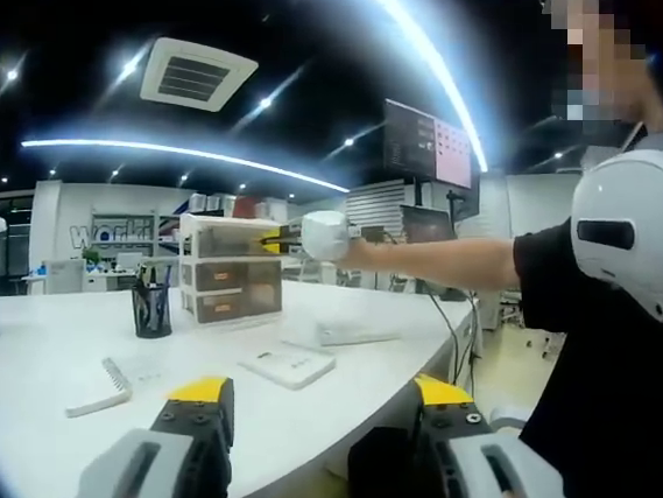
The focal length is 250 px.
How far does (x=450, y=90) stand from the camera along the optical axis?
1870 millimetres

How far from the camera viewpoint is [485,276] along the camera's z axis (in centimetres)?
34.9

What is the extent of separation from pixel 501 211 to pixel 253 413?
5.074 m

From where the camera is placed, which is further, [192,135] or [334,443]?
[192,135]

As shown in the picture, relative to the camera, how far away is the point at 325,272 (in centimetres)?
433.8

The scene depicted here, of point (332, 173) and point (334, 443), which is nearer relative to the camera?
point (334, 443)

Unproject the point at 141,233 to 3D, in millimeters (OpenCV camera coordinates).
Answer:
(-3804, -372, 3870)

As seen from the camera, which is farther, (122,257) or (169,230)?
(169,230)

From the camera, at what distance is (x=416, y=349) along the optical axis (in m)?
0.358

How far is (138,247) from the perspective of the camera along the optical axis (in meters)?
3.780

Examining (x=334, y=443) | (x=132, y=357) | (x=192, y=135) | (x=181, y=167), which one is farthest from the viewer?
(x=181, y=167)

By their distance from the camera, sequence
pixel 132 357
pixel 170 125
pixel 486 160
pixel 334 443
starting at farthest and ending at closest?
1. pixel 486 160
2. pixel 170 125
3. pixel 132 357
4. pixel 334 443

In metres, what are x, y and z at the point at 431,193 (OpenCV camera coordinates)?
(2.118, -1.200, 4.822)

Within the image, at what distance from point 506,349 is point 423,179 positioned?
2139mm

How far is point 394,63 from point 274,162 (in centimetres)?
294.0

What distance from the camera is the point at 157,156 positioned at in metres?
3.335

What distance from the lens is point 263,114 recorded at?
2.808m

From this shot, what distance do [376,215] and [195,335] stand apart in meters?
5.206

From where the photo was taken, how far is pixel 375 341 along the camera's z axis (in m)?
0.404

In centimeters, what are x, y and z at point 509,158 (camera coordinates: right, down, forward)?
(331.2, -173.9, 345.9)

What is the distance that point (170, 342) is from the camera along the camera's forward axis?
339 mm

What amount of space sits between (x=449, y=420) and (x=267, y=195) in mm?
6614

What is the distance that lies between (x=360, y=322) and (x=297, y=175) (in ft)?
15.484
